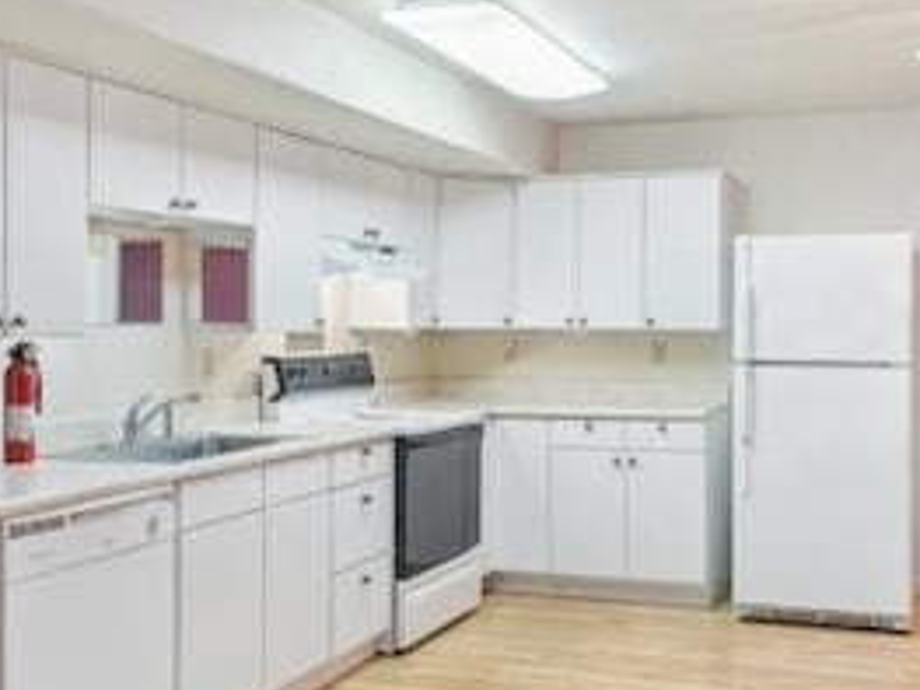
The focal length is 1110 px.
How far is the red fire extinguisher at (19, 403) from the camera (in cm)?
317.8
